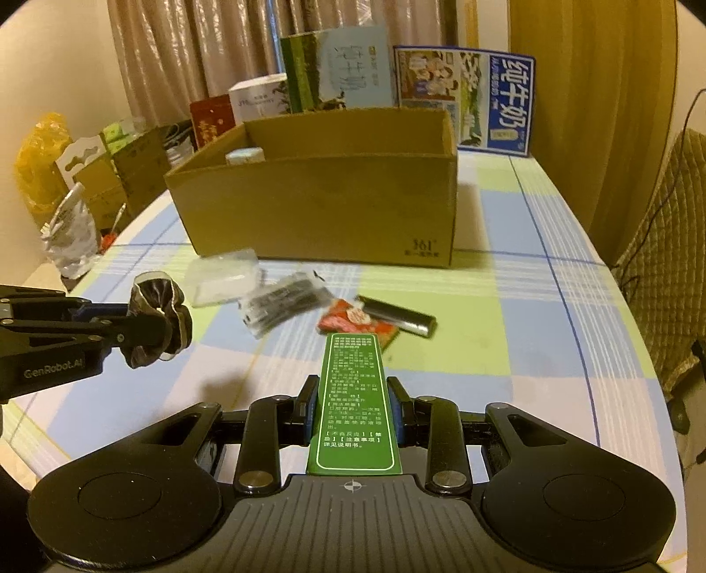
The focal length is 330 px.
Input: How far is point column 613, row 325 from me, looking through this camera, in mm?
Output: approximately 267 millimeters
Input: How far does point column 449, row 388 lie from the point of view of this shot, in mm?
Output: approximately 250 millimeters
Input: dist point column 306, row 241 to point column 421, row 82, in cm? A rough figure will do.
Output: approximately 45 centimeters
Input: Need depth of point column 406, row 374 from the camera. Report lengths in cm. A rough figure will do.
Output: approximately 26 centimeters
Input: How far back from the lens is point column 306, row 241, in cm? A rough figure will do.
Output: approximately 37 centimeters
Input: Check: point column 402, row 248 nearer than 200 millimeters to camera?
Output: no
